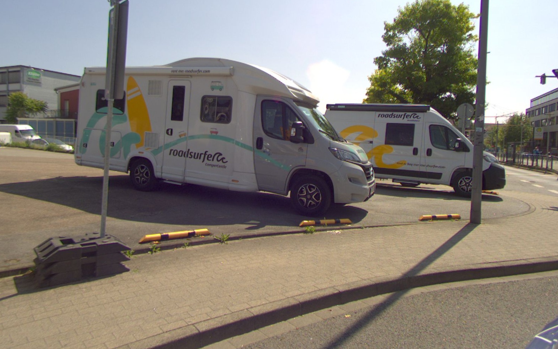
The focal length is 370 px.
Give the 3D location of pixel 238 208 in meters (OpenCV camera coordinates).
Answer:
(-0.76, 0.60, 6.93)

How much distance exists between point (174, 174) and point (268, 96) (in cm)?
254

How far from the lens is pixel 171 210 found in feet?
21.3

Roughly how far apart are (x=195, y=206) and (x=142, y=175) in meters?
1.93

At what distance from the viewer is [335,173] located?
6.58 m

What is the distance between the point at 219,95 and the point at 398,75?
90.7ft

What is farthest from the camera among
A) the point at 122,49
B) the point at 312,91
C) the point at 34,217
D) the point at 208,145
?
the point at 312,91

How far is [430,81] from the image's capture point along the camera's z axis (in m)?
31.4

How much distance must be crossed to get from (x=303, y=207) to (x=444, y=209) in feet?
11.0

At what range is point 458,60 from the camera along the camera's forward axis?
104ft

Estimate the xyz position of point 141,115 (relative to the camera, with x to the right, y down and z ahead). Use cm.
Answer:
(-302, -124, 792)

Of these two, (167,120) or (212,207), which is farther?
(167,120)

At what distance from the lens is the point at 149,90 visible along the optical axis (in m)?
7.80

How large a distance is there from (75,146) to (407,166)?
9.32m

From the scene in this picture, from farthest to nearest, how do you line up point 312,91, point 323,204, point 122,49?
point 312,91 → point 323,204 → point 122,49

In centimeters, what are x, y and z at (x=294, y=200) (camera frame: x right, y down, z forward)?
(27, 45, 684)

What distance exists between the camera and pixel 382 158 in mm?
12011

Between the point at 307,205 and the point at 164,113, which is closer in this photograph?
the point at 307,205

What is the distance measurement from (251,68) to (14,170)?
7.44 metres

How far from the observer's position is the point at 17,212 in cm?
542

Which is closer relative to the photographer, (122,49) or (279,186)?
(122,49)

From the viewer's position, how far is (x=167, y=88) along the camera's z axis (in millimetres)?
7614

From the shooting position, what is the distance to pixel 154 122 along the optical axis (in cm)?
780
